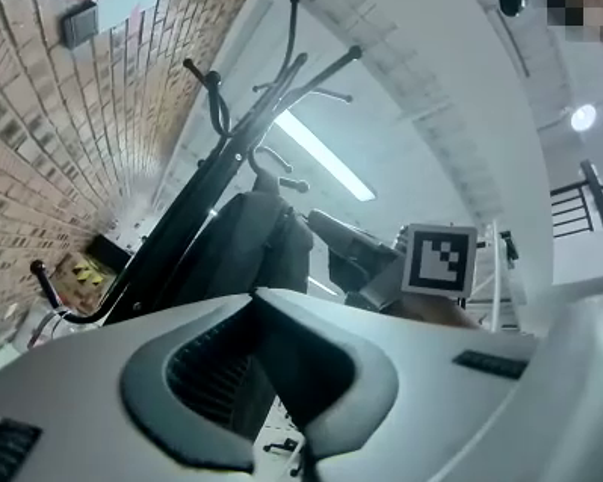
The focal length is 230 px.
i need the depth for the bag near <248, 239>
I need it in centimetres. Reply in plain English. The photo places the bag near <248, 239> at a depth of 19.6 cm.
i need the depth for the spot at pixel <123, 176>
I need it in centimetres. Reply in plain English. The photo places the spot at pixel <123, 176> at a depth of 120.3 cm.
i need the depth for the spot at pixel <112, 186>
I need it in centimetres. Reply in plain English. The photo places the spot at pixel <112, 186> at a depth of 114.2 cm.
